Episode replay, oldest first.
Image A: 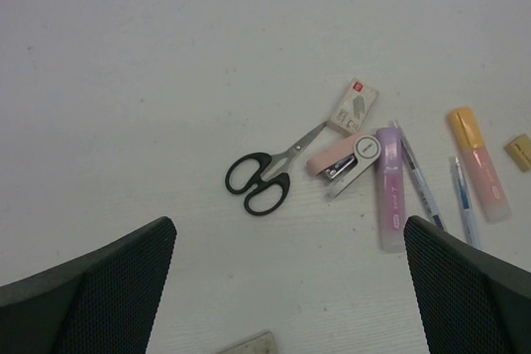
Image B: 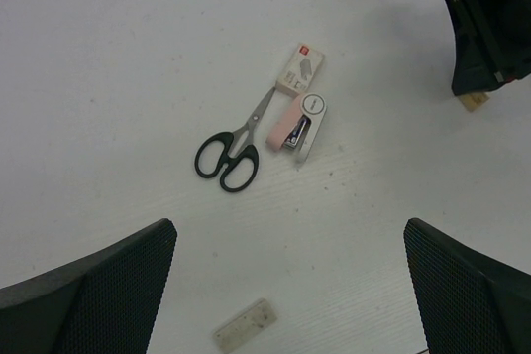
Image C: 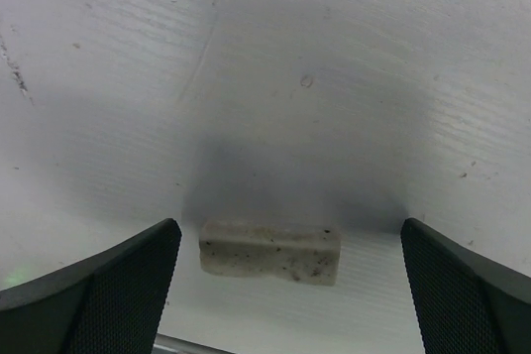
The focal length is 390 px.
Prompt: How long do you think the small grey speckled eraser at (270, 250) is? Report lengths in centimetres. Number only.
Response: 5.4

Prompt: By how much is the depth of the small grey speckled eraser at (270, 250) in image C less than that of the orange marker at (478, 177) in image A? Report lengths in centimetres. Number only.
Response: 23.0

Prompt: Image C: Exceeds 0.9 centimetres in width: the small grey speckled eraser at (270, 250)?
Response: Yes

